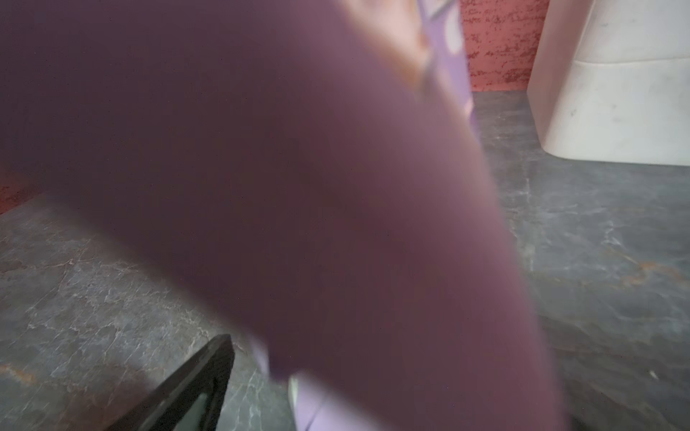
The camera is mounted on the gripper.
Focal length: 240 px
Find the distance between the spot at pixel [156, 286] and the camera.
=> 21.1 cm.
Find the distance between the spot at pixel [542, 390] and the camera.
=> 11.4 cm.
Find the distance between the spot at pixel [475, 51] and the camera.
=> 38.3 cm.
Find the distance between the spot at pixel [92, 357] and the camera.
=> 17.3 cm.
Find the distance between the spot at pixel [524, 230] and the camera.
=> 18.1 cm.
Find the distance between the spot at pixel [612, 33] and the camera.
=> 17.2 cm.
